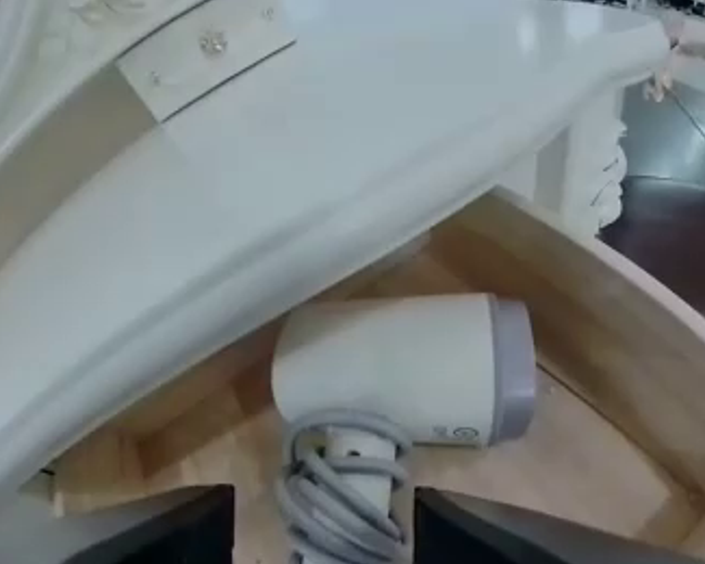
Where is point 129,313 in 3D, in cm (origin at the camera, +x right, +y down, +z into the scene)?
(-9.7, 1.1, 12.5)

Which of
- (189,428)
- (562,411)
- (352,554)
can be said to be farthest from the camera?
(189,428)

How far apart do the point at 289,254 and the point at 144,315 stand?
6.6 centimetres

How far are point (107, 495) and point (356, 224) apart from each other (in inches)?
9.33

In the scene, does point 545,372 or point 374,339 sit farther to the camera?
point 545,372

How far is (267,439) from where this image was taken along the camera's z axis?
0.204m

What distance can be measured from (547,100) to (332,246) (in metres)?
0.125

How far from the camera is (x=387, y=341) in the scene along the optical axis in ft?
0.474

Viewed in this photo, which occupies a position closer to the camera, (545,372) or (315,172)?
(315,172)

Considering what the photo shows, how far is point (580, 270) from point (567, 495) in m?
0.115

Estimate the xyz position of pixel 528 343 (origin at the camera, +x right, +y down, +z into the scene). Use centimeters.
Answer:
(7.6, 2.4, 13.2)

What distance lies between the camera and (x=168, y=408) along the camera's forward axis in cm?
22.6

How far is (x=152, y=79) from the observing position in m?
0.286

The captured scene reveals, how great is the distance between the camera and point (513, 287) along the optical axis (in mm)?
196

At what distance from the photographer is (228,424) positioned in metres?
0.219

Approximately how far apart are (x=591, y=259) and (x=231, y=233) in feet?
0.529

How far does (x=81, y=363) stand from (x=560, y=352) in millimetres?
251

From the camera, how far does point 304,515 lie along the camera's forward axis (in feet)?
0.355

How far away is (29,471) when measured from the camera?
0.111 meters

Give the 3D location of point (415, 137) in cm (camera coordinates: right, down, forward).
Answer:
(2.7, -6.2, 14.0)

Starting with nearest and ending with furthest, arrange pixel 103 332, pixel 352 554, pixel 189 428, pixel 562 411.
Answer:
1. pixel 352 554
2. pixel 103 332
3. pixel 562 411
4. pixel 189 428

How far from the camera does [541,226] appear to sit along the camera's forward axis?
0.519 feet

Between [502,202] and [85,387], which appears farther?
[502,202]
